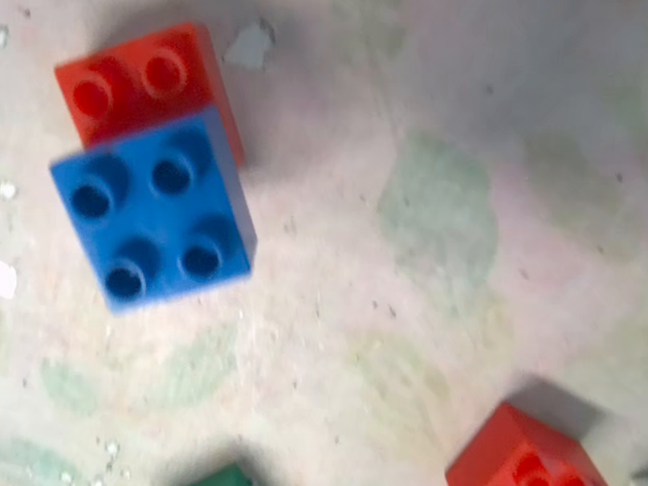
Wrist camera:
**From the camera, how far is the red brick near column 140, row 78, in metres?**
~0.109 m

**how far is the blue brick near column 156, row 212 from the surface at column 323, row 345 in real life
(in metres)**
~0.074 m

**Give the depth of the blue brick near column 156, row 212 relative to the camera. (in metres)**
~0.106 m

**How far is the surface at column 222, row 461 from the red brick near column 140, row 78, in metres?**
~0.118 m

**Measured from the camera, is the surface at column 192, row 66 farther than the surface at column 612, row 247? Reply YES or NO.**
NO

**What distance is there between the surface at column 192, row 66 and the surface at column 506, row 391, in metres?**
~0.129 m

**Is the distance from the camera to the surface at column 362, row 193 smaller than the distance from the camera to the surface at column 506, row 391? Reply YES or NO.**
YES

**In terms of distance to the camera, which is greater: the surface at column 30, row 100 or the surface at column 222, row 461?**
the surface at column 222, row 461

